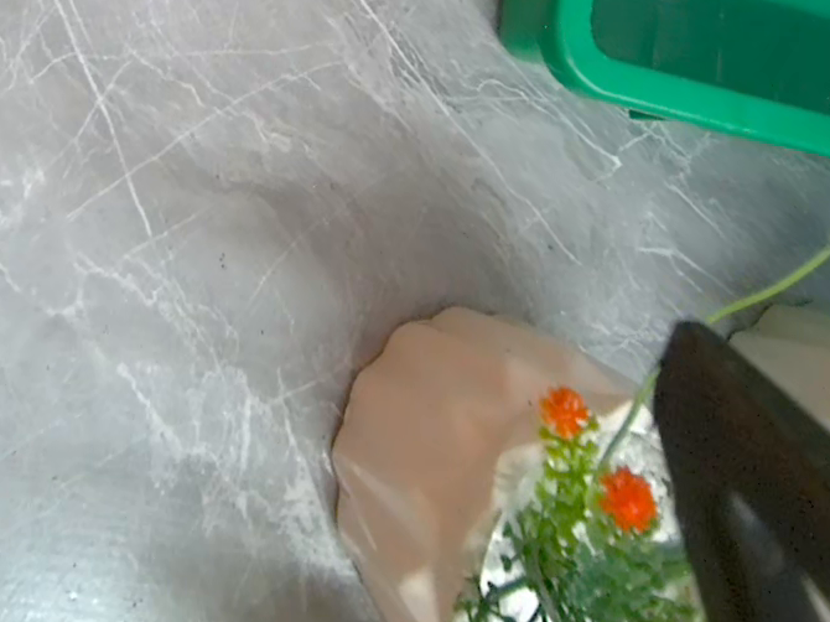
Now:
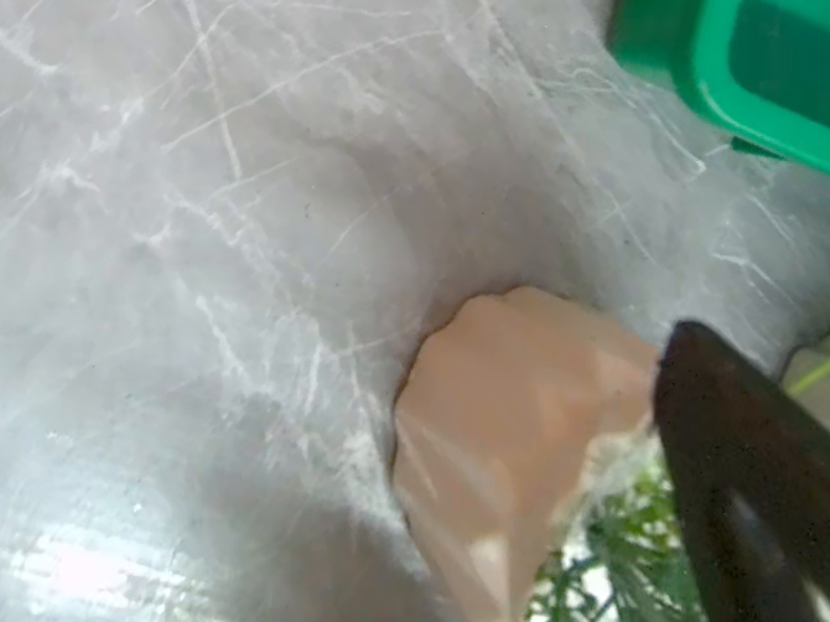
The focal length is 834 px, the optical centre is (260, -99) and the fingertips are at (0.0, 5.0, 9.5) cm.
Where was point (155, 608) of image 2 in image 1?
out of view
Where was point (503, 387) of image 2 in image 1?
[422, 413]
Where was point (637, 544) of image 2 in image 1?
[558, 559]
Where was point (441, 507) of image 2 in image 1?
[375, 547]
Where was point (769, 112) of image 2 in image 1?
[641, 76]
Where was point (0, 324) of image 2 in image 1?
out of view
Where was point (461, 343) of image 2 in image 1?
[387, 375]
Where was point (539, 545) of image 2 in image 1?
[458, 572]
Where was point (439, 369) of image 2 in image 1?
[368, 405]
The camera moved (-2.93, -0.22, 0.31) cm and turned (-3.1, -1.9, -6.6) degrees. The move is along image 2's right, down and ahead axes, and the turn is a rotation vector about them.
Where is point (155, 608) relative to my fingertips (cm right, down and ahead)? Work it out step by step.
Match in image 1: out of view, so can't triangulate
Depth ~ 24.5 cm
Right of the camera ~ -3.1 cm
Down from the camera ~ 19.5 cm
Offset = (right, down, depth) - fingertips = (-3.1, 19.5, 24.5) - (0.0, 5.0, 9.5) = (-3.1, 14.5, 15.0) cm
Between the fingers? no
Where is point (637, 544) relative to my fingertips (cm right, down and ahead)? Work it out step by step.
Match in image 1: (558, 559)
Lens distortion: small
Without the rotation = (558, 559) rotated by (3.1, 1.9, 6.6) degrees = (503, 525)
Shift in x = 503 - 637 = -134 px
Pixels from centre = 503 - 260 = 243 px
Depth = (focal length * move right - pixels from centre * move ahead) / shift = (834 * (-2.93) - 243 * 0.31) / (-134) = (-2443.62 - 75.33) / (-134) = -2518.95 / (-134) = 18.8 cm
Right of the camera ~ 8.5 cm
Down from the camera ~ 13.6 cm
Offset = (right, down, depth) - fingertips = (8.5, 13.6, 18.8) - (0.0, 5.0, 9.5) = (8.5, 8.6, 9.3) cm
Between the fingers? no
